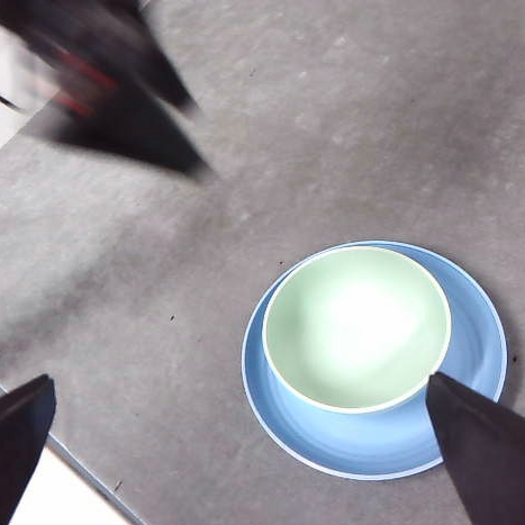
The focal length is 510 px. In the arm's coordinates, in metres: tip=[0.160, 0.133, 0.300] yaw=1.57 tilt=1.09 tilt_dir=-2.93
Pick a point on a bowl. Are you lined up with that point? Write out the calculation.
Bowl: at (354, 327)
Spot straight below the gripper: below the image
Error right in the image ≈ -0.004 m
Error up in the image ≈ 0.176 m
Image right, in the arm's axes = (cos(yaw), sin(yaw)) = (cos(1.57), sin(1.57)) = (0.001, 1.000)
Image up, in the arm's axes = (-sin(yaw), cos(yaw)) = (-1.000, 0.001)
Move = error right × image right + error up × image up = -0.004 × (0.001, 1.000) + 0.176 × (-1.000, 0.001) = (-0.176, -0.004) m
New position = tip + move = (0.160, 0.133) + (-0.176, -0.004) = (-0.016, 0.129) m
Length of the move = √((-0.176)² + (-0.004)²) = 0.176 m
Lined up (within 0.02 m)? 0.176 ≥ 0.02, so no
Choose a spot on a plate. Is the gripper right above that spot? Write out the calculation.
Plate: at (468, 327)
Spot straight below the gripper: below the image
Error right in the image ≈ 0.081 m
Error up in the image ≈ 0.158 m
Image right, in the arm's axes = (cos(yaw), sin(yaw)) = (cos(1.57), sin(1.57)) = (0.001, 1.000)
Image up, in the arm's axes = (-sin(yaw), cos(yaw)) = (-1.000, 0.001)
Move = error right × image right + error up × image up = 0.081 × (0.001, 1.000) + 0.158 × (-1.000, 0.001) = (-0.158, 0.081) m
New position = tip + move = (0.160, 0.133) + (-0.158, 0.081) = (0.002, 0.214) m
Length of the move = √((-0.158)² + 0.081²) = 0.178 m
Lined up (within 0.02 m)? 0.178 ≥ 0.02, so no
